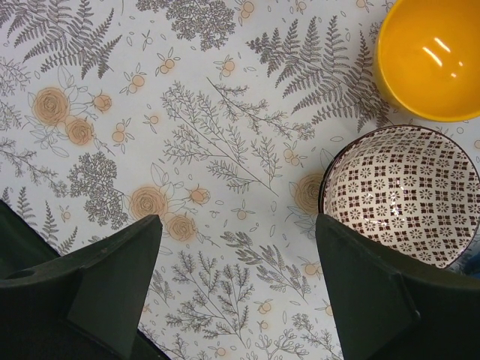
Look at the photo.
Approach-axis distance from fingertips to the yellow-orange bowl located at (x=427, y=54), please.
The yellow-orange bowl located at (x=427, y=54): 0.174 meters.
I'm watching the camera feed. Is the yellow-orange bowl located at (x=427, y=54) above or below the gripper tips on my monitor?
In the image, the yellow-orange bowl located at (x=427, y=54) is above the gripper tips.
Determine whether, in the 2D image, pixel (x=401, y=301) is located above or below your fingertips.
In the 2D image, pixel (x=401, y=301) is below the fingertips.
